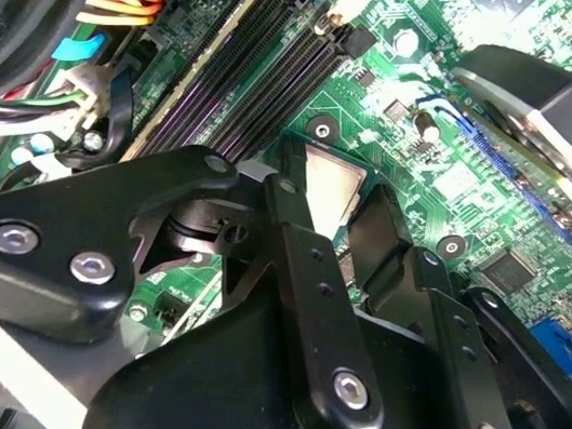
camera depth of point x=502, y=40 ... 0.134 m.
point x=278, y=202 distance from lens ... 0.106 m.
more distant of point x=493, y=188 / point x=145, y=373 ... Point x=493, y=188.
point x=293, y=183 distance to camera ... 0.118 m.
